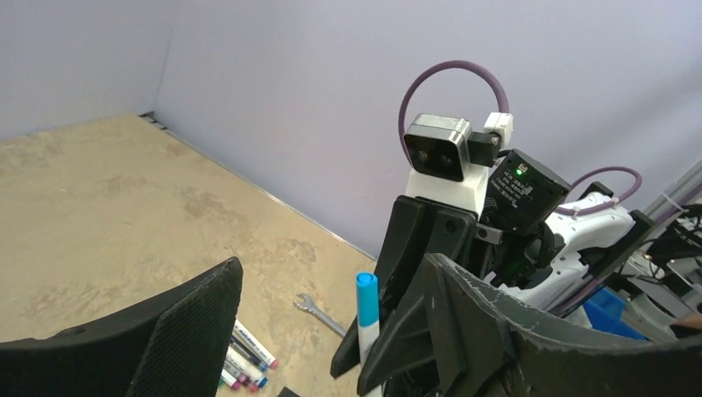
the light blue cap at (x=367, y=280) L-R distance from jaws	right 14 millimetres
